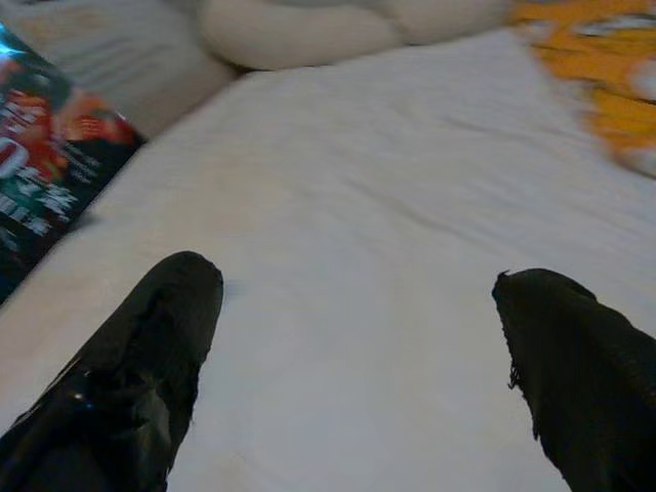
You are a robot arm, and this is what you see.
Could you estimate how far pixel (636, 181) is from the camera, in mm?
Roughly 401 mm
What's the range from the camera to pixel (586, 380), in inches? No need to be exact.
Roughly 3 in
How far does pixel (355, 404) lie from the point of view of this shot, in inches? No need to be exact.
Roughly 11 in
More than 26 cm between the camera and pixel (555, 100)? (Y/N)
Y
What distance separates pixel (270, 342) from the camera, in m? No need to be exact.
Roughly 0.34 m
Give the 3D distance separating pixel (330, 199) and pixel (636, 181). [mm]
Roughly 311 mm
